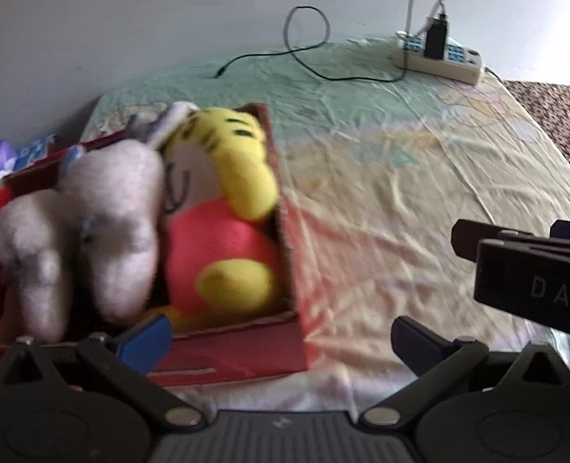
<question>i need the depth for the red cardboard box seen at column 228, row 352
Use a full sentence.</question>
<answer>Looking through the camera, the red cardboard box seen at column 228, row 352 is about 18.9 cm away.</answer>
<question>What's the camera's distance to the yellow-and-red tiger plush seen at column 224, row 206? Use a full sentence.</question>
<answer>The distance from the camera to the yellow-and-red tiger plush seen at column 224, row 206 is 20.9 cm.</answer>
<question>pixel column 367, row 429 or pixel column 359, row 303 nearer to camera
Use a full sentence.</question>
<answer>From the camera's viewpoint, the closer of pixel column 367, row 429 and pixel column 359, row 303 is pixel column 367, row 429.</answer>
<question>Pixel column 455, row 83 is it farther from camera than the pale pink plush toy seen at column 92, row 229? Return a boolean.</question>
<answer>true</answer>
<question>Looking at this photo, what's the depth of pixel column 234, row 93? Use a full sentence.</question>
<answer>The range from the camera to pixel column 234, row 93 is 50.1 cm.</answer>
<question>Checking: how far is pixel column 336, row 98 from my camera right now? Use a full sentence.</question>
<answer>Pixel column 336, row 98 lies at roughly 46.9 cm from the camera.</answer>
